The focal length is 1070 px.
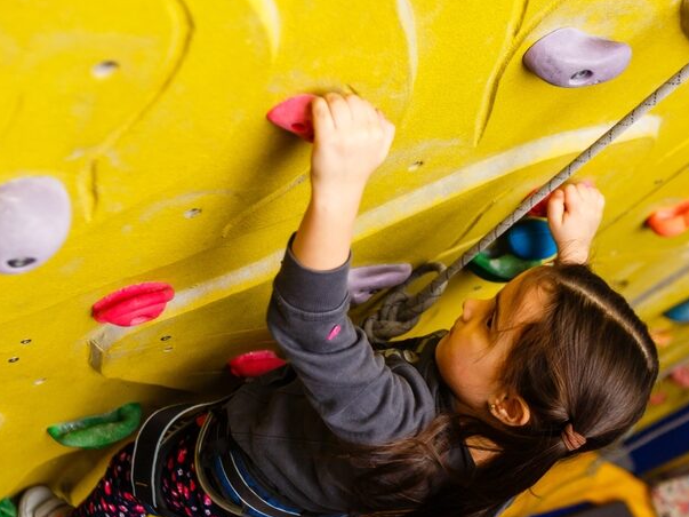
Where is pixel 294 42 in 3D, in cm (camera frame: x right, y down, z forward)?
(-3, -12, 60)

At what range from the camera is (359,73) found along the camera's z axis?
2.14 feet

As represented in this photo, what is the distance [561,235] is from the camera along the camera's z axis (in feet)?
3.18

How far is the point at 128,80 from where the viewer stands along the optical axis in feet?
1.84

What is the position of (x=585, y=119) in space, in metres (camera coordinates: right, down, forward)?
(0.20, -0.12, 0.89)

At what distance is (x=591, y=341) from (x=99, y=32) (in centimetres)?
47

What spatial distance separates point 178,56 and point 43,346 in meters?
0.34

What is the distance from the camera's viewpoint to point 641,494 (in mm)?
2173

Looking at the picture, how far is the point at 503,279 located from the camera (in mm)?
1064

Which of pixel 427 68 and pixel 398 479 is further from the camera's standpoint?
pixel 398 479

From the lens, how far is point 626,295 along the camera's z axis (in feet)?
4.82

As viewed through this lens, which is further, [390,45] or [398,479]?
[398,479]

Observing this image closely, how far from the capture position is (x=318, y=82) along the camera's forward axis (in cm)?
64

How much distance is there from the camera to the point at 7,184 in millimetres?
586

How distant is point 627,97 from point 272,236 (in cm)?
32

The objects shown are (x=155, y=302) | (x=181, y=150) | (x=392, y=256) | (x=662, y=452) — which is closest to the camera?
(x=181, y=150)

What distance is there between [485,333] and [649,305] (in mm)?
739

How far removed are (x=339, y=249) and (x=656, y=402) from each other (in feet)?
5.01

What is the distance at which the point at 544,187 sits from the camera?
855 millimetres

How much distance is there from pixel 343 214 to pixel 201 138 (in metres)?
0.11

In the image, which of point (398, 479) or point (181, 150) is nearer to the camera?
point (181, 150)

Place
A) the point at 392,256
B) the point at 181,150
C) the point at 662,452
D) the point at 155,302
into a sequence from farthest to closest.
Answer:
1. the point at 662,452
2. the point at 392,256
3. the point at 155,302
4. the point at 181,150

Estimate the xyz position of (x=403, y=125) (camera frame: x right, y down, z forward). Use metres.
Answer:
(0.04, -0.09, 0.74)
